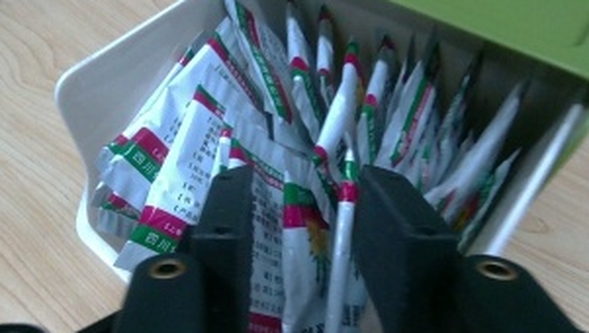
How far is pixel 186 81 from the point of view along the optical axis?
16.0cm

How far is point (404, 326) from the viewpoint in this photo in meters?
0.079

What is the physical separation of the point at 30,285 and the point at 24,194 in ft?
0.198

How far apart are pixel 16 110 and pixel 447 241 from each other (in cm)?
30.4

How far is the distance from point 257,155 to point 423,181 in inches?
2.31

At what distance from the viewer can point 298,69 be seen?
16.5 cm

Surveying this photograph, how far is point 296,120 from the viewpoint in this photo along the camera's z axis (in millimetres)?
164

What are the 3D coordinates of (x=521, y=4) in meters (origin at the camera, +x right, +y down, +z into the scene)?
(0.073, -0.052, 0.144)

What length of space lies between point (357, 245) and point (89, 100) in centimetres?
10.6

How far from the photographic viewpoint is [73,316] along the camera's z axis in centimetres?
19.3

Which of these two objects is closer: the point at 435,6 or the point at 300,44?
the point at 435,6

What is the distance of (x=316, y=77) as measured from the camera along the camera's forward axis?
167mm

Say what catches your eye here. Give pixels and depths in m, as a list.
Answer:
- box (92,96): 0.147 m

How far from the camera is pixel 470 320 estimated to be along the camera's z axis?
0.214ft

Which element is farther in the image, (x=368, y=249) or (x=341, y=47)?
(x=341, y=47)

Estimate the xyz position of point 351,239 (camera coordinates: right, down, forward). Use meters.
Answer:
(0.016, 0.021, 0.120)

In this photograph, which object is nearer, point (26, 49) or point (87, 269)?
point (87, 269)

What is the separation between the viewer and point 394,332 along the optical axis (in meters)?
0.080
